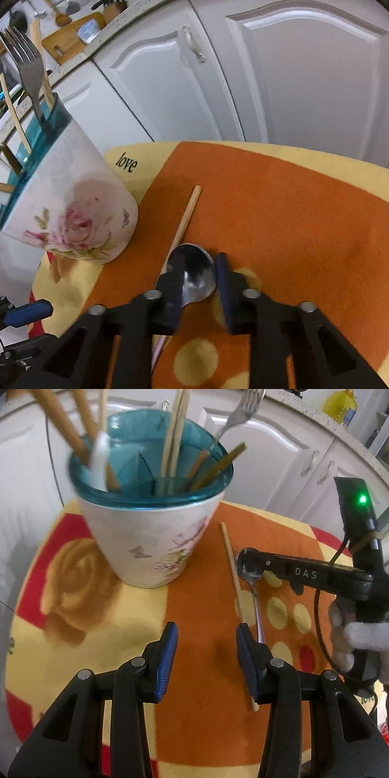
I want to know how far the surface at column 317, row 553 is from the camera. [cm] Leave out the unit.

27.5

Quick one: depth of the white flowered cup at column 148, row 544? [cm] Leave out the unit.

11.4

Is the surface at column 59, row 652 at a shallower depth than the surface at column 223, row 519? (yes/no)

Yes

